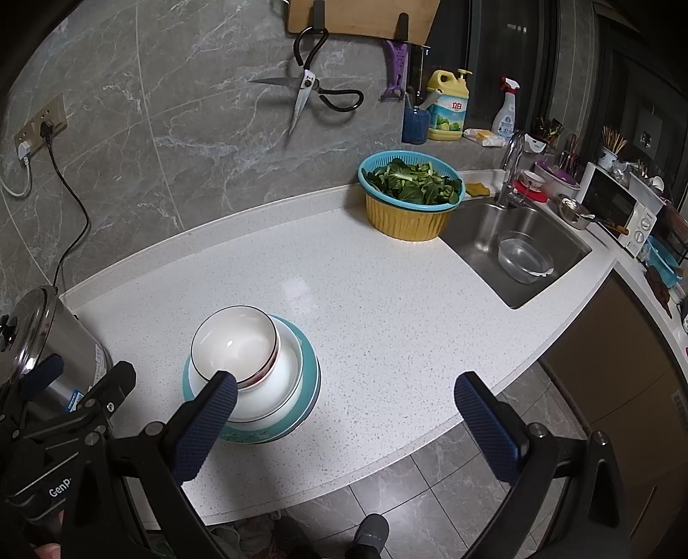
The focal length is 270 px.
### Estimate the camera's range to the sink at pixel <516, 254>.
89.2 cm

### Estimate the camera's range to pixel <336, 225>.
64.1 cm

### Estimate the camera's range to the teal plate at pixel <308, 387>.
32.9 cm

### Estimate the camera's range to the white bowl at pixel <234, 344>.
32.3 cm

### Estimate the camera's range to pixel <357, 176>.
65.8 cm

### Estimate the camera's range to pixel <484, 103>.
71.9 cm

